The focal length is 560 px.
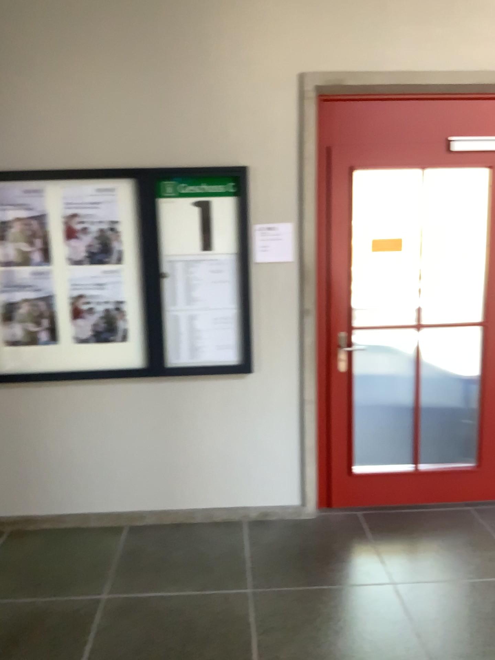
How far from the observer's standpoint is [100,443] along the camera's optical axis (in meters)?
3.17

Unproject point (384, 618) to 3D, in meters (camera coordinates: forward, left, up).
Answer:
(2.39, -0.59, -1.27)

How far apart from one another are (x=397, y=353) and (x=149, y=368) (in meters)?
1.42

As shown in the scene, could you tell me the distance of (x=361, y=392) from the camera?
3246mm

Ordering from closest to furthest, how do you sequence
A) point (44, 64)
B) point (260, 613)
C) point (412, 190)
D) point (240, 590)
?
point (260, 613), point (240, 590), point (44, 64), point (412, 190)

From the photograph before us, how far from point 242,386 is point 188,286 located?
646mm

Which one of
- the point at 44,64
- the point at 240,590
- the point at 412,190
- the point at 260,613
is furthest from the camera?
the point at 412,190

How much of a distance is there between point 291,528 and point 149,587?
0.88 metres

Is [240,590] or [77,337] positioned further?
[77,337]

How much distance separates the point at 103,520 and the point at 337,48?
9.50ft

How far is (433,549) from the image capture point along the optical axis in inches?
114

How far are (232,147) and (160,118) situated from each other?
40 cm

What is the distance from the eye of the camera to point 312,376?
321 cm

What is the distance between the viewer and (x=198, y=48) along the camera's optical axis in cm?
287

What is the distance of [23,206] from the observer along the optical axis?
9.71 feet

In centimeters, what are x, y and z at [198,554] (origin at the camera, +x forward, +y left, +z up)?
(289, 25, -120)

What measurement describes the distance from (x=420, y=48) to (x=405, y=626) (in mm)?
2784

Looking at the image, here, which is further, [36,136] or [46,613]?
[36,136]

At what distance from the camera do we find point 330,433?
10.8ft

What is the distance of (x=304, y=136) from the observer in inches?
117

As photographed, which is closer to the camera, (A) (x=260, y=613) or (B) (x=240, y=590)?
(A) (x=260, y=613)

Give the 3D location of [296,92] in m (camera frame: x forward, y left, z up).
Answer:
(2.93, -0.26, 1.21)

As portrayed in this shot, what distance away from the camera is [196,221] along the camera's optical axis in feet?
9.84
